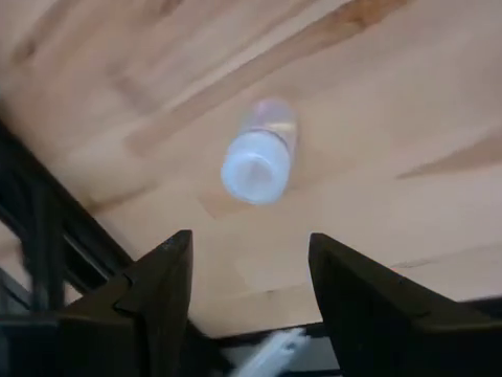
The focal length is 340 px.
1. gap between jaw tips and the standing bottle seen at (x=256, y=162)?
5.7 centimeters.
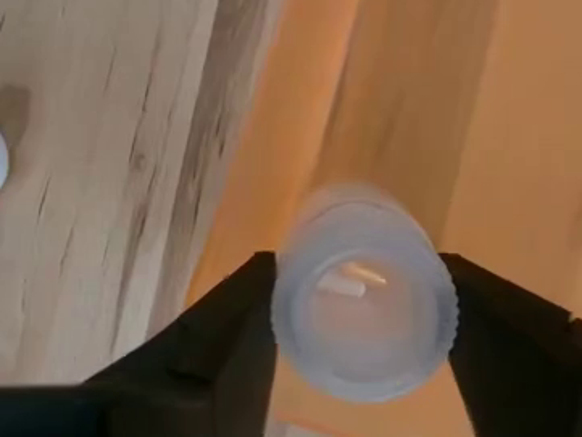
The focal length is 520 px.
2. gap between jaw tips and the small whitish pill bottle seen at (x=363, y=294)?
1.5 centimeters.
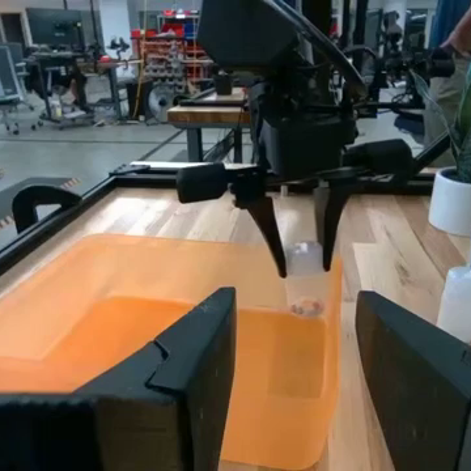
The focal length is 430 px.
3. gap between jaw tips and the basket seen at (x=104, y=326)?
33.5 centimeters.
